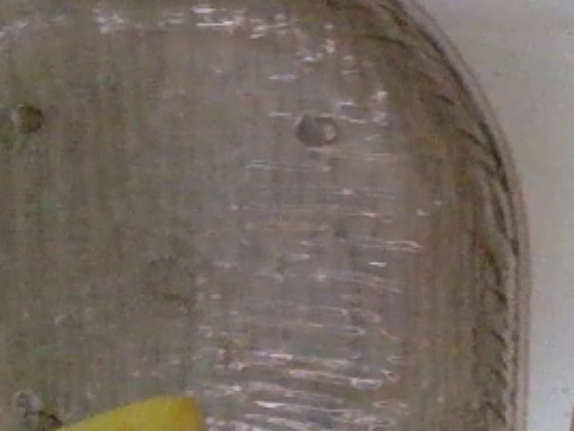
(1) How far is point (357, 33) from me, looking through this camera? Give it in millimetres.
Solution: ~161 mm
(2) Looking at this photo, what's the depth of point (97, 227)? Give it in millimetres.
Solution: ~183 mm
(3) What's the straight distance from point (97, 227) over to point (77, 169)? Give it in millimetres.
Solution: ~13 mm
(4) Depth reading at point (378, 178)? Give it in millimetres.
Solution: ~166 mm
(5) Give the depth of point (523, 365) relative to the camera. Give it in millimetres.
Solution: ~175 mm
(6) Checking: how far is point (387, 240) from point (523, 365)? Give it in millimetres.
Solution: ~41 mm
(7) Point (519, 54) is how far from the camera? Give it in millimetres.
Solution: ~165 mm
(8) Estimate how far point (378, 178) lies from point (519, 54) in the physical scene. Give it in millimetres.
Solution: ~38 mm
